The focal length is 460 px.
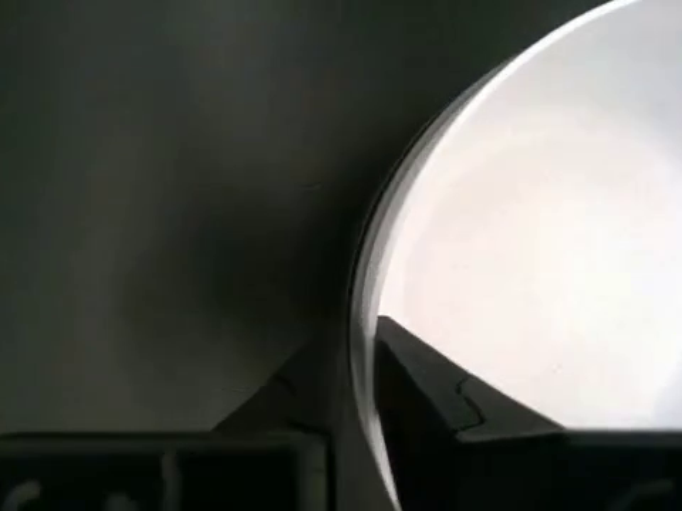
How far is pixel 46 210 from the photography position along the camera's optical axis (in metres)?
0.148

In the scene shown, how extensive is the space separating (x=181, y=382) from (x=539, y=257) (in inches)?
5.06

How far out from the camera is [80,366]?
0.153 metres

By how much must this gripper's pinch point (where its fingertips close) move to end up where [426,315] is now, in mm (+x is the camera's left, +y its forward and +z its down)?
(-22, 30, -2)

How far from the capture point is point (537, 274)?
0.150 m

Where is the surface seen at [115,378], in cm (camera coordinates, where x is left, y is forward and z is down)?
(7.9, 15.6, 4.3)

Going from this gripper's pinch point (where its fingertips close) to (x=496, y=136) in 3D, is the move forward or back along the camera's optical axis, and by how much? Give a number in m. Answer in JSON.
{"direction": "forward", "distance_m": 0.023}

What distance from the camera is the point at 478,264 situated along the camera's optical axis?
14.4 centimetres

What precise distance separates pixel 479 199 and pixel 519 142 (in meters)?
0.019

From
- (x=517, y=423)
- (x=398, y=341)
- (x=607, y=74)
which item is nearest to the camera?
(x=517, y=423)

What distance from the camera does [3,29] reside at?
5.59 inches

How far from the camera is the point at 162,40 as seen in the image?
5.97 inches

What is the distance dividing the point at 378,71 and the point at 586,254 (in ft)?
0.310

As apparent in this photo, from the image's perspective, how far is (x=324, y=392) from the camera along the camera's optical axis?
0.226 ft

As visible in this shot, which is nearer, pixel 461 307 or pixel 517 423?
pixel 517 423

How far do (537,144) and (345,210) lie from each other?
0.213ft

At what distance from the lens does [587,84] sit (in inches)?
5.17

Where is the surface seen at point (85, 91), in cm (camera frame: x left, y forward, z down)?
(8.5, 14.8, -5.5)

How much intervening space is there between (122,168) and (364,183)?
84 mm

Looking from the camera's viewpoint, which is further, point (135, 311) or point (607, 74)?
point (135, 311)

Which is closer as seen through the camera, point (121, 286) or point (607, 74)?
point (607, 74)

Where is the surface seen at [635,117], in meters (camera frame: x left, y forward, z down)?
(-0.087, 0.140, -0.041)

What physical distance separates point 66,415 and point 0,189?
0.262 ft

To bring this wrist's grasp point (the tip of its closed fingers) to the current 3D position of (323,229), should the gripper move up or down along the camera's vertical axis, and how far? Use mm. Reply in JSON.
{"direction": "up", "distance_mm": 29}

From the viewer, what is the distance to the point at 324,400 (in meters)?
0.066

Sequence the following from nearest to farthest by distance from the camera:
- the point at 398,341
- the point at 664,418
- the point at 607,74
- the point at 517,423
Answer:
the point at 517,423
the point at 398,341
the point at 607,74
the point at 664,418

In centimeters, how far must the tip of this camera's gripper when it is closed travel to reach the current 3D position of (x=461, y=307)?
4.7
